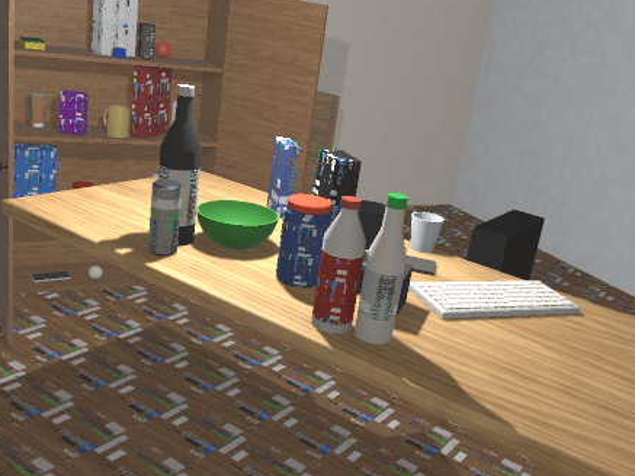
Input: What depth does the camera see the spot at pixel (286, 166) at? Answer in cm.
Output: 160 cm
Input: What depth does the camera see the cup at (425, 231) at? Answer in cm.
Output: 153 cm
Input: What depth does the camera see the bottle at (339, 270) at? Answer in cm.
Output: 108 cm
Input: What depth does the camera see the box at (282, 173) at? Answer in cm.
Output: 161 cm
Input: What depth does the camera see the spot at pixel (16, 402) at? Answer in cm.
Output: 216 cm
